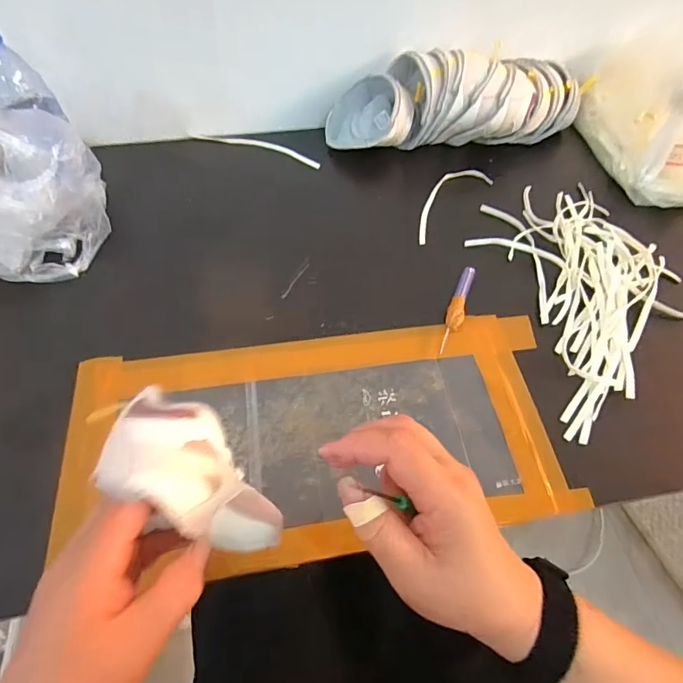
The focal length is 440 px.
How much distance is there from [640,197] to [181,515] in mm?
669

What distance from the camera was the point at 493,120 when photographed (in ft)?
1.925

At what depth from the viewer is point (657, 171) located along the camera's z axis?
0.567m

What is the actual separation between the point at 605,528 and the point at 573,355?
0.911 meters

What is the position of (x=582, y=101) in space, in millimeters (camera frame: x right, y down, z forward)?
(368, -367, 665)

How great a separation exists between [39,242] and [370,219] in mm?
409

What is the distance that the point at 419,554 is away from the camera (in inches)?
8.99

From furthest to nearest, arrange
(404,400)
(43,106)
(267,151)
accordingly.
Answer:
(267,151), (43,106), (404,400)

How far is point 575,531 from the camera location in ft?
3.420

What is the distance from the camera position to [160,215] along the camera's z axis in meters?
0.585

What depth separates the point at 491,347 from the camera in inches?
18.00

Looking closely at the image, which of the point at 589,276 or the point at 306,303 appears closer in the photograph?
the point at 589,276

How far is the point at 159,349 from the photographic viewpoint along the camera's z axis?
552mm

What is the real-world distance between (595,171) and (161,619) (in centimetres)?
74.3

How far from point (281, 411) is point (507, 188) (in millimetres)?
443

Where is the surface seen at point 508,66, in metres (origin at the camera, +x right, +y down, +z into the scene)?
(0.226, -0.373, 0.590)

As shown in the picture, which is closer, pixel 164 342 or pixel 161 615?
pixel 161 615

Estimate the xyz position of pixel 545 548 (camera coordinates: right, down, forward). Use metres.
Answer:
(0.478, 0.483, 1.018)

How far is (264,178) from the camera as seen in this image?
2.089ft

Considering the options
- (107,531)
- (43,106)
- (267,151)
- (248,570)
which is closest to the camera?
(107,531)

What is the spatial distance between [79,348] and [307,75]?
50.1 cm

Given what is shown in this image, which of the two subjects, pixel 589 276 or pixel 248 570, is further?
pixel 589 276

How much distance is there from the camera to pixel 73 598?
214 millimetres
